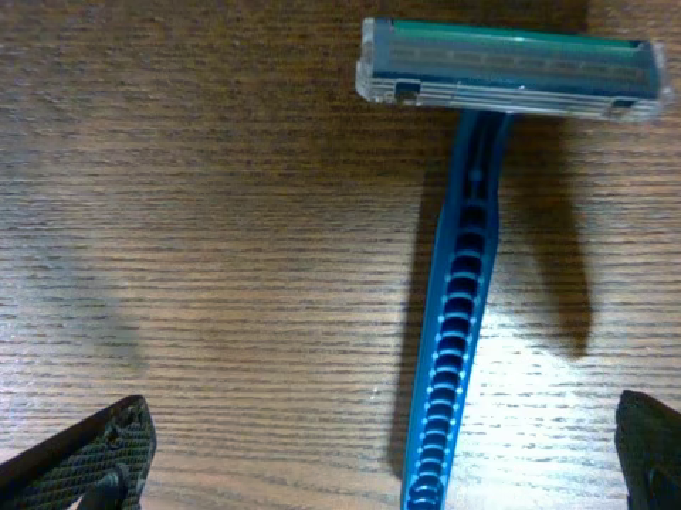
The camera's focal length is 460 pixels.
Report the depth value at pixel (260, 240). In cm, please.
9.4
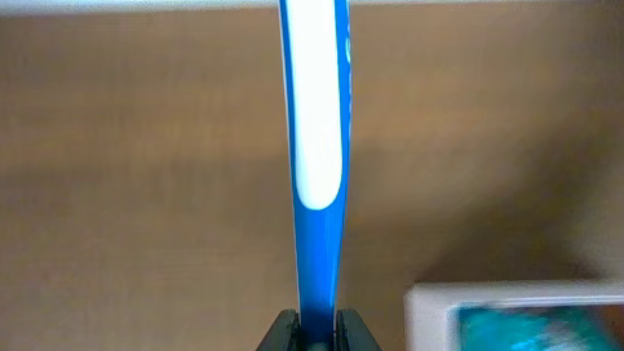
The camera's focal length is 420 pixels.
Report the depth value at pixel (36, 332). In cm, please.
33.2
